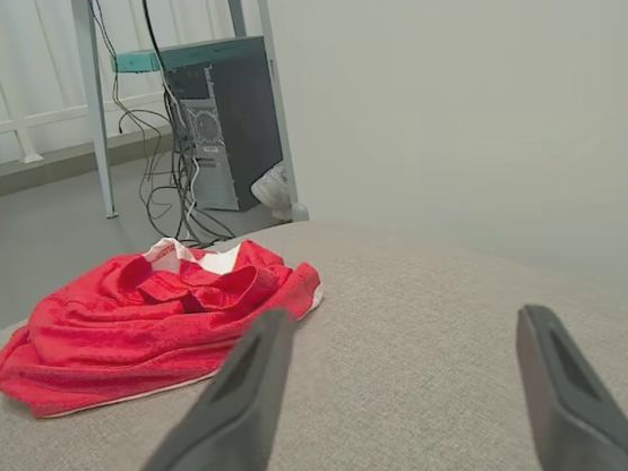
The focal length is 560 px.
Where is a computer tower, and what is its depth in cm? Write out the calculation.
Position in the image: (218, 84)
Edges: (213, 41), (239, 209)
Size in pixels = √((239 - 213)² + (209 - 41)²) = 170 px
Physical size ≈ 46.7 cm
Distance from the camera = focal length · physical size / size in pixels = 560 · 46.7 / 170 = 153.8 cm
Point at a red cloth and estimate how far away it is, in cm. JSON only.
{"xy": [132, 333], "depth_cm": 34.5}
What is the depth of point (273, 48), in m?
0.946
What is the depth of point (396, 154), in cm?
87.2
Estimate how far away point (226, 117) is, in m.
1.573
